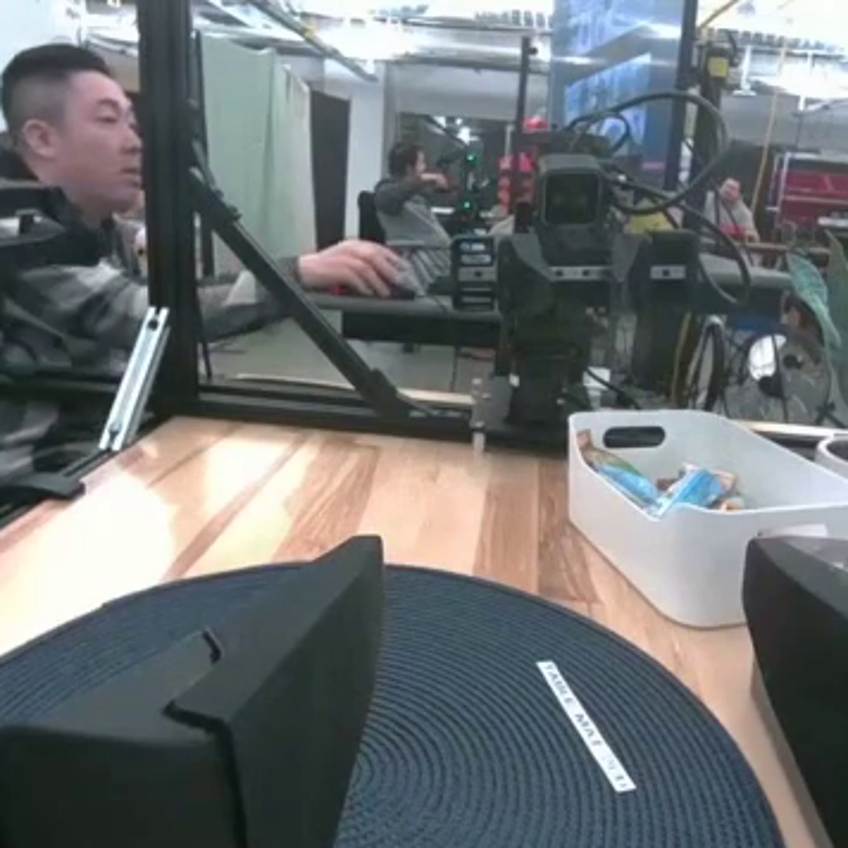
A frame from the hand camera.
The approach-axis offset between the TCP and the thin white strip is 22.3 cm.
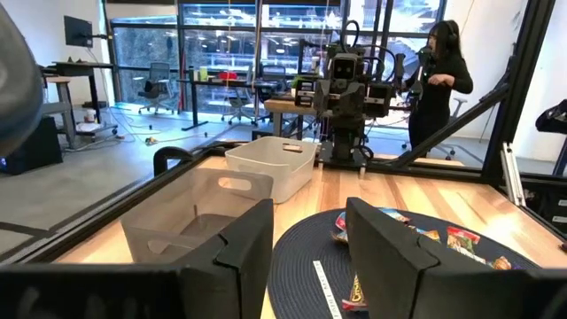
The approach-axis offset between the TCP and the white strip at (x=333, y=304) is 15.1 cm.
